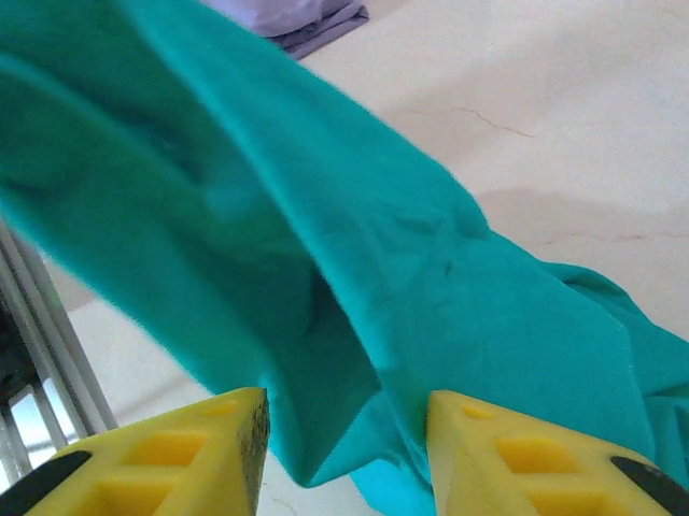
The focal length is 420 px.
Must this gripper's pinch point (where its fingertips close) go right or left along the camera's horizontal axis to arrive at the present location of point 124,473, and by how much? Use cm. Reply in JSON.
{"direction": "left", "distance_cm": 3.2}

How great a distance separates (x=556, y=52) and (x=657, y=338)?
298 mm

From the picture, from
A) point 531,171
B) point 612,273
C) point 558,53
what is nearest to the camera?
point 612,273

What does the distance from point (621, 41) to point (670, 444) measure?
1.224 ft

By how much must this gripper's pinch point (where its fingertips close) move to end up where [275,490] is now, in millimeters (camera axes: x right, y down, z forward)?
(-47, 124, 190)

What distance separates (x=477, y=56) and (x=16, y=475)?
552mm

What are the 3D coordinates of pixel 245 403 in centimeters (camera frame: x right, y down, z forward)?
(-1.8, 2.8, 8.1)

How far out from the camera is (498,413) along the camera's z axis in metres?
0.08

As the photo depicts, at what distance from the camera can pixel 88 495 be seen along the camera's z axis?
5.5 cm

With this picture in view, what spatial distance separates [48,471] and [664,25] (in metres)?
0.56

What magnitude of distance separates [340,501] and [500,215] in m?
0.24

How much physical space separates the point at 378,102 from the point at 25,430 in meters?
0.43

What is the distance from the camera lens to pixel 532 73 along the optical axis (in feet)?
1.35

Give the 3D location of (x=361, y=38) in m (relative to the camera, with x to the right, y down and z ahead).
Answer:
(0.021, -0.251, 0.480)

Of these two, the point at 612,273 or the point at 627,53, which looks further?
the point at 627,53

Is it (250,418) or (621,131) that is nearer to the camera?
(250,418)

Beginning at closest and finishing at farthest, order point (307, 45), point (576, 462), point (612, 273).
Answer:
point (576, 462) < point (612, 273) < point (307, 45)

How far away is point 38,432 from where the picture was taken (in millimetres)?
334

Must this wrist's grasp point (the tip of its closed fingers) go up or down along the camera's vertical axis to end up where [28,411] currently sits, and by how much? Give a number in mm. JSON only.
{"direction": "down", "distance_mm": 92}

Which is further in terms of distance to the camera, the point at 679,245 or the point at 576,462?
the point at 679,245

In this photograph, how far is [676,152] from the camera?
0.34 meters

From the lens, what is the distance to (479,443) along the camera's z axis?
0.221ft

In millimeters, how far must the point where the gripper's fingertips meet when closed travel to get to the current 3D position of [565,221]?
305

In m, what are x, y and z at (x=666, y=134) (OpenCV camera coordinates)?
(0.273, -0.104, 0.353)

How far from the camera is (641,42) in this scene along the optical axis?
15.86 inches

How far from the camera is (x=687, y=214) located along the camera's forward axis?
1.048 ft

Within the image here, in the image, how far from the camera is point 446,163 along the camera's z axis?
0.38 meters
